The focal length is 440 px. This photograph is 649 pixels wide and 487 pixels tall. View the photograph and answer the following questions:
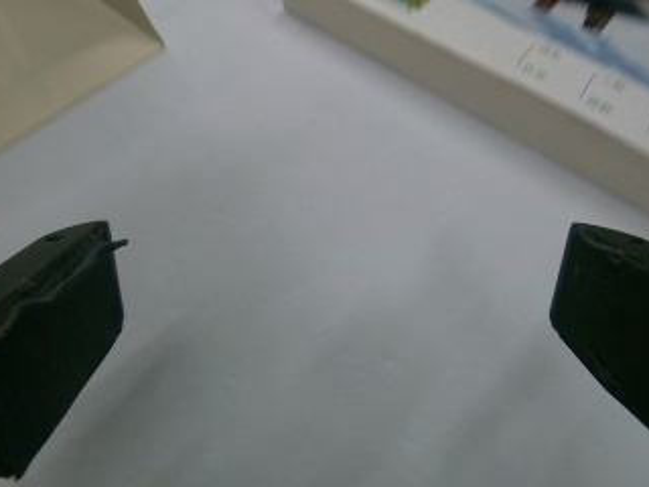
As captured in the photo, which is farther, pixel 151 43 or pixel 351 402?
pixel 151 43

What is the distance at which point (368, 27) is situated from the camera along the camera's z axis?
164 millimetres

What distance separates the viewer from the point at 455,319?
4.95 inches

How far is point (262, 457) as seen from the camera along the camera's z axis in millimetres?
105

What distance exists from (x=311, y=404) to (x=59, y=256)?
0.07 meters

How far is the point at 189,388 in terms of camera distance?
0.11 metres

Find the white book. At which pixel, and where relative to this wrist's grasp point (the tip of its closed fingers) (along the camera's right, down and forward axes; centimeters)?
(589,110), offset (7.9, -4.4, 3.1)

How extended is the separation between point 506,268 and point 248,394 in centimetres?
8.4

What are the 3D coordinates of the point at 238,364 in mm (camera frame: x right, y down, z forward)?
(-23, 32, 114)

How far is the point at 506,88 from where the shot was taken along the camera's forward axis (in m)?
0.15

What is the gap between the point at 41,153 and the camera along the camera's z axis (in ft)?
0.46

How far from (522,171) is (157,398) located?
0.13 metres

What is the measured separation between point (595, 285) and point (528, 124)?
0.301 ft

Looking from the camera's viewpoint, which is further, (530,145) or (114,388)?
(530,145)

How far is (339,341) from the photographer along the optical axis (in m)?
0.12

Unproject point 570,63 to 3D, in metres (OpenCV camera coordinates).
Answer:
(0.086, -0.062, 0.155)

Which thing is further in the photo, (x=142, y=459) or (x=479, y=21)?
(x=479, y=21)

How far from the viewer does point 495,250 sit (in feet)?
0.45
